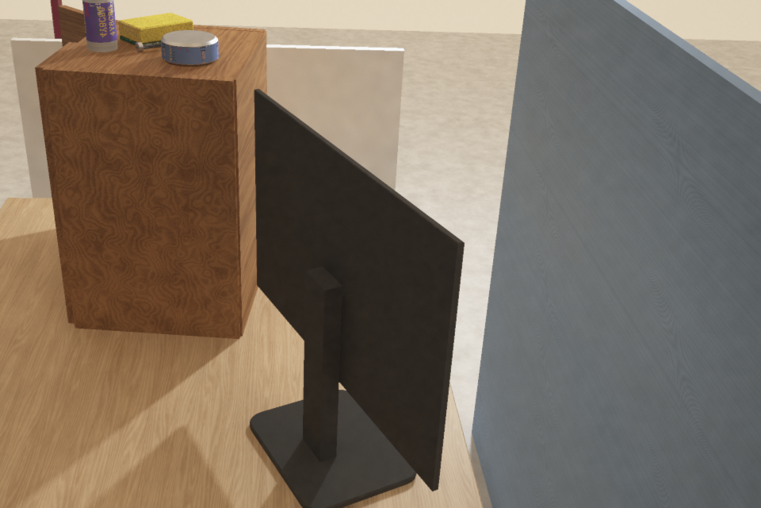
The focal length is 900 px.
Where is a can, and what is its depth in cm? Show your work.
Pixel: (189, 48)
Endpoints: (161, 48), (218, 48)
Apparent span = 218 − 161 = 57 px
Real span ≈ 8.3 cm
Distance from the camera = focal length × real span ÷ apparent span = 900 × 8.3 ÷ 57 = 131.1 cm
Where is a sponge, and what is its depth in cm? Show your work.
Pixel: (152, 28)
Endpoints: (120, 33), (193, 23)
Apparent span = √((193 − 120)² + (33 − 23)²) = 74 px
Real span ≈ 11.6 cm
Distance from the camera = focal length × real span ÷ apparent span = 900 × 11.6 ÷ 74 = 141.1 cm
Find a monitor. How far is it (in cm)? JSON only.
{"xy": [352, 317], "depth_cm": 110.6}
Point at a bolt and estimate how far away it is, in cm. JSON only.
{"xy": [147, 46], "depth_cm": 139.6}
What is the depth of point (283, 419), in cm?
130.0
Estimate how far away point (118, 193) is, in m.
1.38
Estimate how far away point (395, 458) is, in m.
1.24
